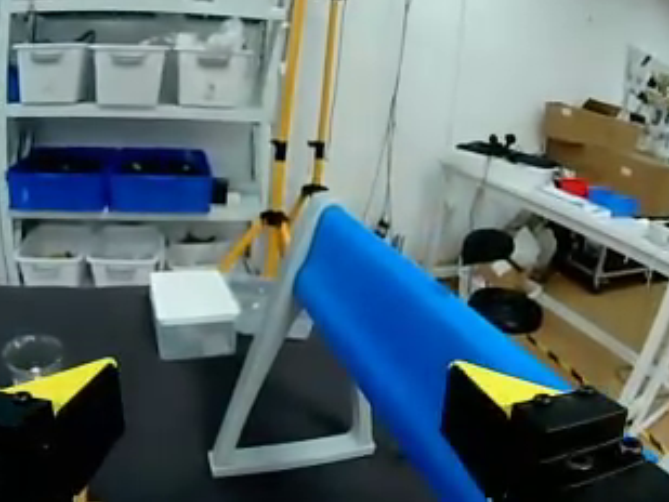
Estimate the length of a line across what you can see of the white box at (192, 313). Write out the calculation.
Physical span ≈ 11.1 cm
Opposite edges: (154, 317), (242, 309)
Span in the image = √((242 - 154)² + (317 - 309)²) = 88 px
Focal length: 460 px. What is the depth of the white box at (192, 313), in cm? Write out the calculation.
Depth = focal length × physical span / span in the image = 460 × 11.1 / 88 = 58.0 cm
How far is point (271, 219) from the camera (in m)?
1.840
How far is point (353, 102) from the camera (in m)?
2.484
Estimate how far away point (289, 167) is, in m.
2.449
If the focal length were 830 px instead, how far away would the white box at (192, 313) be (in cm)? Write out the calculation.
Depth = focal length × physical span / span in the image = 830 × 11.1 / 88 = 104.7 cm
